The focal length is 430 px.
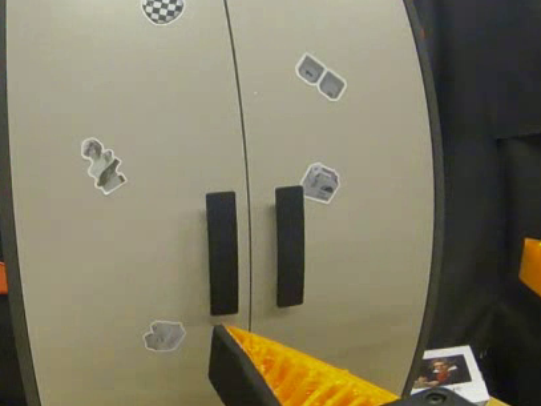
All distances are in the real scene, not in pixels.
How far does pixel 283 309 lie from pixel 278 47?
32.7 cm

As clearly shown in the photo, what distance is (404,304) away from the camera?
532 mm

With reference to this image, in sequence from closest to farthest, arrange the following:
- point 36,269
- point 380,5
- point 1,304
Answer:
point 36,269 < point 380,5 < point 1,304

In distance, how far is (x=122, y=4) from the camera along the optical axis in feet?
1.23

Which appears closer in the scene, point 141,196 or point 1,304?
point 141,196

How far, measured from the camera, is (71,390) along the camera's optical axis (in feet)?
1.34

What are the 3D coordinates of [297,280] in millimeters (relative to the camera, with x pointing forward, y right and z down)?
(462, 33, 94)

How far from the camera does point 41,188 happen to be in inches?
14.31

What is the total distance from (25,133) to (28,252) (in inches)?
5.35

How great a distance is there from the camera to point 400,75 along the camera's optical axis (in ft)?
1.63

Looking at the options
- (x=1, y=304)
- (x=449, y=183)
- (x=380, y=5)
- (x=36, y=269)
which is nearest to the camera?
(x=36, y=269)

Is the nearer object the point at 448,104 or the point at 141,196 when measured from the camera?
the point at 141,196

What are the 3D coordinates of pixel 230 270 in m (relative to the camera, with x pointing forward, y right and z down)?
(0.414, -0.036, 0.075)

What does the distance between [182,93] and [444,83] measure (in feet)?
2.81

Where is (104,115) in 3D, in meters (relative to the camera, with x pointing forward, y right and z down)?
(0.379, -0.158, -0.096)

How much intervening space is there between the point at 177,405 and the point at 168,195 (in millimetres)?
290

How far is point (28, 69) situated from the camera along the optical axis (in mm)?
346

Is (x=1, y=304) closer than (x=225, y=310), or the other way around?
(x=225, y=310)

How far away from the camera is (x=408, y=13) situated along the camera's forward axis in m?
0.49

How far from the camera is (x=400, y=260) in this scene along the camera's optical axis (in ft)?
1.71

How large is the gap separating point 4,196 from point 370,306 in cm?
45.0

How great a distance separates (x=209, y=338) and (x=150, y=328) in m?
0.07

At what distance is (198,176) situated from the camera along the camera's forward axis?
0.42 m
